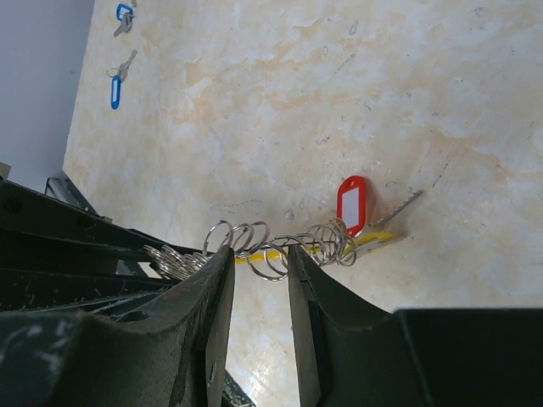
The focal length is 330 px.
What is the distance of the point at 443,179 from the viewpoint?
0.642 feet

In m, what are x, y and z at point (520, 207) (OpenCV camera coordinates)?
(0.130, 0.001, 0.171)

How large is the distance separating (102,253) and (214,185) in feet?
0.485

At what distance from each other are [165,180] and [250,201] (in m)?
0.139

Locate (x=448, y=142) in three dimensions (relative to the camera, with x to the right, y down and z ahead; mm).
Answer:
(104, -38, 194)

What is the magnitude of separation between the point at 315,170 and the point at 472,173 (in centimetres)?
10.5

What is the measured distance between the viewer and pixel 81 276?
0.551ft

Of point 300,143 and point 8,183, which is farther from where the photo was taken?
point 300,143

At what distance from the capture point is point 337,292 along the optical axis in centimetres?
9.1

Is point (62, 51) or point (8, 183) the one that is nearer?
point (8, 183)

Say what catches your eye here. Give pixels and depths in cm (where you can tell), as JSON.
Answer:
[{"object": "red tag", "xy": [351, 203], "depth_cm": 22.1}, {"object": "keyring", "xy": [280, 246]}]

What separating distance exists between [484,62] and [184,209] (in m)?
0.289

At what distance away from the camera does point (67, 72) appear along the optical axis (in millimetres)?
599

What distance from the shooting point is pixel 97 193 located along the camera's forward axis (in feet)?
1.667

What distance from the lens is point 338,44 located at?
0.244m

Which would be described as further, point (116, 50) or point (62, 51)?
point (62, 51)

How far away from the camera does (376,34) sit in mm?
225

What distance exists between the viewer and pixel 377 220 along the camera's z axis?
0.725ft
